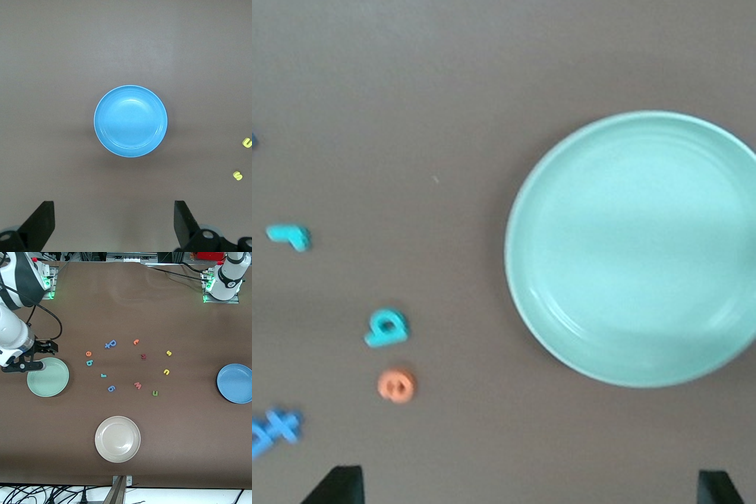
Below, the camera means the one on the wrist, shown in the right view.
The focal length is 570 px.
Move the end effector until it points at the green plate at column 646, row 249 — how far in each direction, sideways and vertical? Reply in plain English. It needs 6.7 cm right and 5.0 cm up.
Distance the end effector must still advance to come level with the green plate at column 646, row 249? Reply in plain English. Roughly 25.8 cm.
